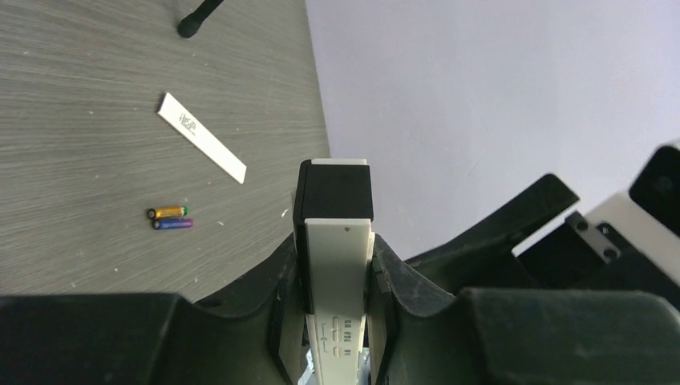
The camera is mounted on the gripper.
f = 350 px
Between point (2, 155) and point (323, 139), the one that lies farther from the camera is point (323, 139).
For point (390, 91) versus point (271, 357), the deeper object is point (390, 91).
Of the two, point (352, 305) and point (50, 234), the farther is point (50, 234).
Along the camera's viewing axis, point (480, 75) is 748mm out.
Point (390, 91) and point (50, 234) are 695mm apart.
